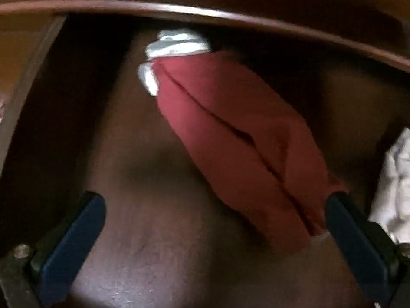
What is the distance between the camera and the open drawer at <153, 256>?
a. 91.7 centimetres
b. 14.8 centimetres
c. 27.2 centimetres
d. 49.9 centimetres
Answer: b.
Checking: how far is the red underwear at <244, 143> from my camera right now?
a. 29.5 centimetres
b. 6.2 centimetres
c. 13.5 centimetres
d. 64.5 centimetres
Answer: c.
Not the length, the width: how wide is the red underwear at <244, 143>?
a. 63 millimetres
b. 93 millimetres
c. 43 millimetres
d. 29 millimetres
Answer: a.
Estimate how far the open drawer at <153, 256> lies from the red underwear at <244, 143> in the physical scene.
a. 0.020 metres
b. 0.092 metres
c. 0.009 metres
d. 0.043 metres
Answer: b.
